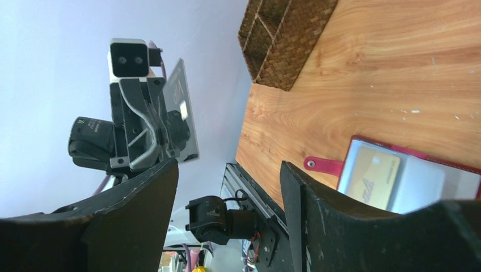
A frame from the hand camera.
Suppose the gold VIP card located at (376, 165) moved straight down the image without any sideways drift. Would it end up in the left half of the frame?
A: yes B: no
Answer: B
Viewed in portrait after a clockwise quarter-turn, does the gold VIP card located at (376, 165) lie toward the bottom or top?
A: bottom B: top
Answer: A
